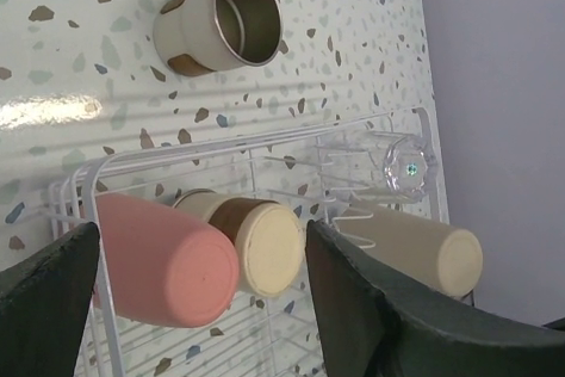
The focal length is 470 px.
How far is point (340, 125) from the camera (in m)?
0.58
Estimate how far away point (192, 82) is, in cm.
42.1
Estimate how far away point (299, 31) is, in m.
0.54
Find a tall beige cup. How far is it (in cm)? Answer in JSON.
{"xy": [265, 230], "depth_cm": 31.1}
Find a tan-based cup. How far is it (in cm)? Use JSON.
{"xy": [206, 36], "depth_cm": 34.4}
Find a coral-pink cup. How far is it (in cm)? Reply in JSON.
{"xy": [172, 265], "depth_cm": 23.5}
